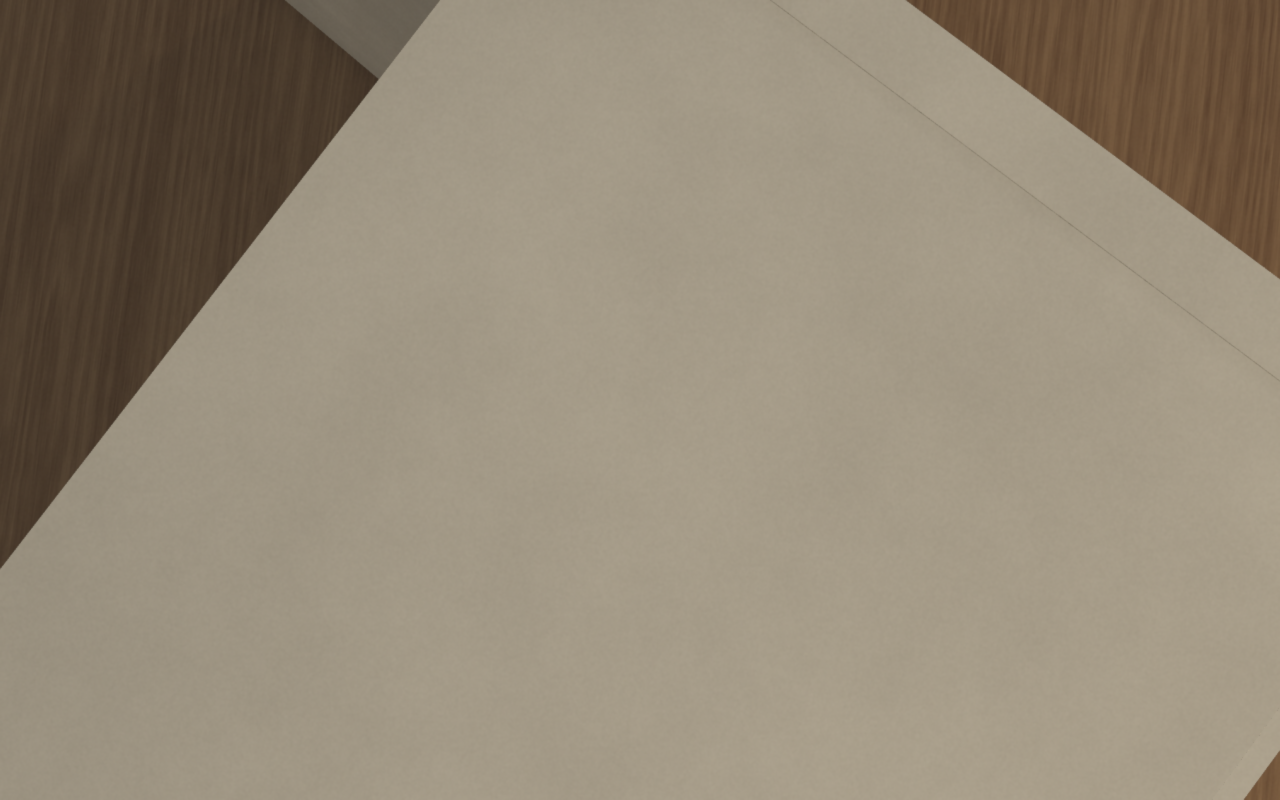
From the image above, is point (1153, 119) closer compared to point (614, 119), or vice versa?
point (614, 119)

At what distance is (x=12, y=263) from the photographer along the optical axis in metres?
0.832

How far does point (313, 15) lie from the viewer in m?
0.787

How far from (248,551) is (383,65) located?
0.591 meters

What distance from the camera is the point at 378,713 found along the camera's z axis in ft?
0.660

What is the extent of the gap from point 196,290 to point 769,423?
2.315 feet

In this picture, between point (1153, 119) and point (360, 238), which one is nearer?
point (360, 238)

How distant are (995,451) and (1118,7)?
0.737 metres

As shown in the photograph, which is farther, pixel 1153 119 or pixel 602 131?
pixel 1153 119

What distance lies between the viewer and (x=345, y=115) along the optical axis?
835 millimetres

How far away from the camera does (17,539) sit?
825 mm

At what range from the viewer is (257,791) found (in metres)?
0.201

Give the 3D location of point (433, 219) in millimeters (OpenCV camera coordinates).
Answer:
(-33, -29, 204)

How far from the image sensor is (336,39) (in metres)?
0.812

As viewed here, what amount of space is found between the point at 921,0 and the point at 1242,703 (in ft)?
2.348

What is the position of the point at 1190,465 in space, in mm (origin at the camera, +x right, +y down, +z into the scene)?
(88, 11, 203)

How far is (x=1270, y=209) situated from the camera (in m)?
0.834

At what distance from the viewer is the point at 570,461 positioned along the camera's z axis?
20.3cm

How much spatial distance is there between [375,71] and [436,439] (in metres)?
0.656

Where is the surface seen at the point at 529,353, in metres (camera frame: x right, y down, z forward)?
(-0.018, -0.007, 0.203)

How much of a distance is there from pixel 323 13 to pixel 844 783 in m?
0.646
